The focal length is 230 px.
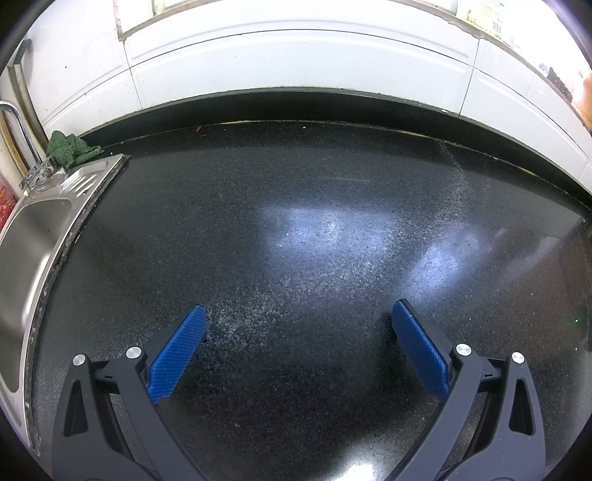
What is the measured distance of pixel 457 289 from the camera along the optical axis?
0.396ft

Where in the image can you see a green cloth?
(70,150)

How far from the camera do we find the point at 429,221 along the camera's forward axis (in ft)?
0.504

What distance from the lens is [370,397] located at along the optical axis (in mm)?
89

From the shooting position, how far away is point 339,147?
0.683 feet

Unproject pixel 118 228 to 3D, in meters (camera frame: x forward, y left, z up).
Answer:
(0.154, 0.158, 0.011)

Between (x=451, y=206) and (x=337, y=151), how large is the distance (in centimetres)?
11.8

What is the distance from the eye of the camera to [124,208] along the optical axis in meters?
0.169

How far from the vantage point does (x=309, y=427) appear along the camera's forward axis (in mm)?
82

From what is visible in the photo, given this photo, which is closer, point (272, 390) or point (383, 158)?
point (272, 390)

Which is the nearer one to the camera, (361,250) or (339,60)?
(361,250)

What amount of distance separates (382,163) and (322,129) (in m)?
0.081

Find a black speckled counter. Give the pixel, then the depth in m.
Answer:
(296, 207), 0.161 m

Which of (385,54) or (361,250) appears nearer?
(361,250)

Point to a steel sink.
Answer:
(33, 237)

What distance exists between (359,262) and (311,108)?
0.193 meters

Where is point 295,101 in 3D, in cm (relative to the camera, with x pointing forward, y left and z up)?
(22.5, 0.2, 15.9)

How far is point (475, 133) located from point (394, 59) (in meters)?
0.149

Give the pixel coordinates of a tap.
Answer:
(25,133)

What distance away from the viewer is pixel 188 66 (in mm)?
193

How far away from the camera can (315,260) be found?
0.446 ft
